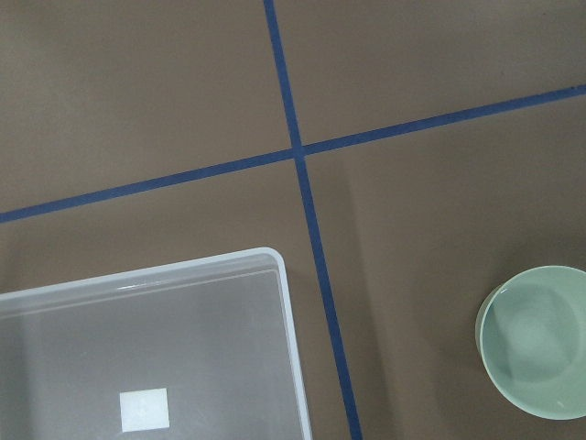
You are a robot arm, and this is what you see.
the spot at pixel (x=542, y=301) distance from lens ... 15.0 inches.
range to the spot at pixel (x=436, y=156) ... 15.8 inches.
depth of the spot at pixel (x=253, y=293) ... 15.7 inches.
